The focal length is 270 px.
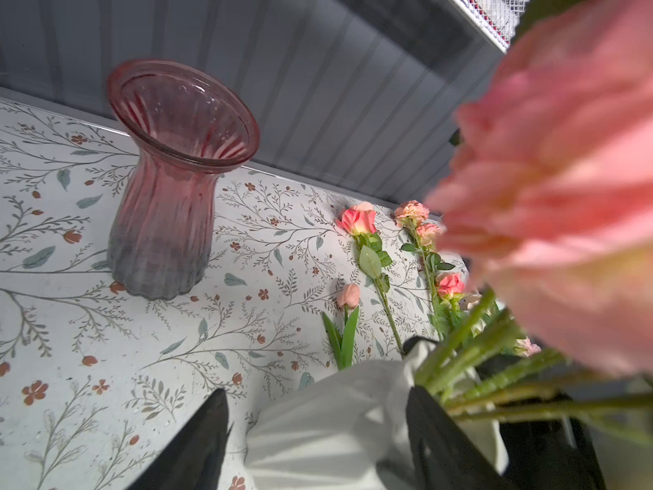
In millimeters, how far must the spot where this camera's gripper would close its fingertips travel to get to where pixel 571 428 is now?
167

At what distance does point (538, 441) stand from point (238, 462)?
0.27m

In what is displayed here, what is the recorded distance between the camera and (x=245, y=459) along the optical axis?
0.921ft

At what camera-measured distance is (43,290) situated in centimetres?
26.3

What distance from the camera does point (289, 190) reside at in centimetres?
54.2

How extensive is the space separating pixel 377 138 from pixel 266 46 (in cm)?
27.5

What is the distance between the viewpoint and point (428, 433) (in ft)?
0.25

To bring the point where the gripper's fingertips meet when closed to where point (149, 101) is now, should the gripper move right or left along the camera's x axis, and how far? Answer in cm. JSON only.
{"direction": "left", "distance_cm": 12.8}

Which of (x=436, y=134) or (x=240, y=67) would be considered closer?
(x=240, y=67)

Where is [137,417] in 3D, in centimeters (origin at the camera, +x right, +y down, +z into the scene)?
(-18.1, 15.3, 25.4)

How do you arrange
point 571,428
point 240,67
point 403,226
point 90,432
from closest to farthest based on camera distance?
1. point 571,428
2. point 90,432
3. point 240,67
4. point 403,226

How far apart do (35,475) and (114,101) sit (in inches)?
10.71

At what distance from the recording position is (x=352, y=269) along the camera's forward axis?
1.709 feet

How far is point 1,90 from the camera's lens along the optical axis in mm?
339

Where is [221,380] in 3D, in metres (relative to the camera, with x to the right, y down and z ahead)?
(-0.120, 0.145, 0.308)

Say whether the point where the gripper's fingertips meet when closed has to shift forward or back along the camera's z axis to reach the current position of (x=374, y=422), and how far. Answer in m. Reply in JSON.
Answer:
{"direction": "forward", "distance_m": 0.062}

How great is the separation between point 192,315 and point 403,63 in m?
0.49

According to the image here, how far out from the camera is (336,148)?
1.907 ft

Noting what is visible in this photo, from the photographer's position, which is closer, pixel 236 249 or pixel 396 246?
pixel 236 249

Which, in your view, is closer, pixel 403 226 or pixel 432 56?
pixel 432 56

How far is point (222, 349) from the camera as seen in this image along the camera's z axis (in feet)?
1.07

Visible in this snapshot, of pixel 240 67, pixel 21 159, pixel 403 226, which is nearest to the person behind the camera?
pixel 21 159

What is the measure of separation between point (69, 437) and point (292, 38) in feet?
1.63

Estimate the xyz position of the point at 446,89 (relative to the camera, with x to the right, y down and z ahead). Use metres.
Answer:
(0.225, -0.274, 0.524)

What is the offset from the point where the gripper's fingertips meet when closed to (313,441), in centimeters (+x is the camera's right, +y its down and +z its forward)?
(-0.6, 7.6, 9.6)

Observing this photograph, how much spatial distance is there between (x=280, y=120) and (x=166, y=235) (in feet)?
1.10

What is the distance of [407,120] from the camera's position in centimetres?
56.5
